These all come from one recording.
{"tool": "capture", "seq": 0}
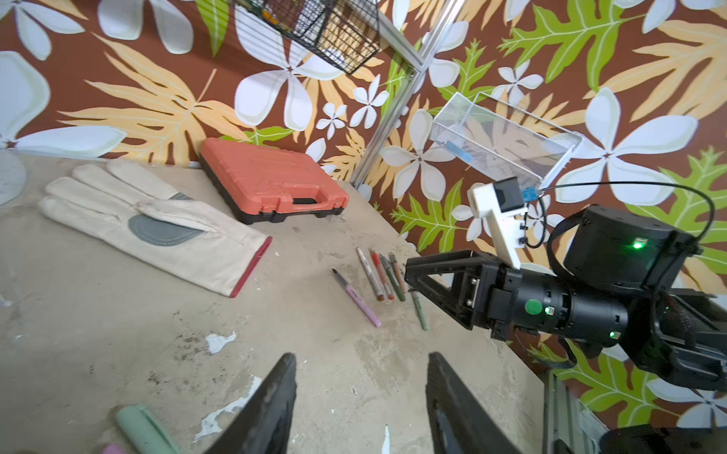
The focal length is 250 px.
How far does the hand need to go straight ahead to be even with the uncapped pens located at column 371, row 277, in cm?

34.1

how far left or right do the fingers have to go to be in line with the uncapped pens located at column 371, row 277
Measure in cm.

2.0 right

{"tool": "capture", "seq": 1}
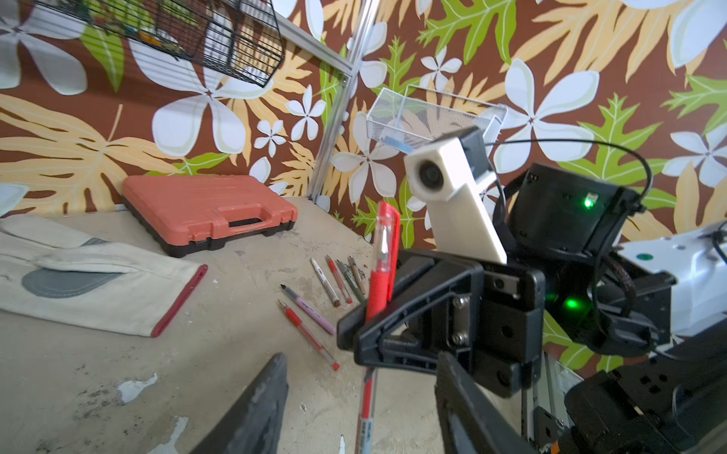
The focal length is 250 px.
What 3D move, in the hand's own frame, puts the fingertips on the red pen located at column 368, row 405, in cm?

0.3 right; 5.4 down; 1.8 forward

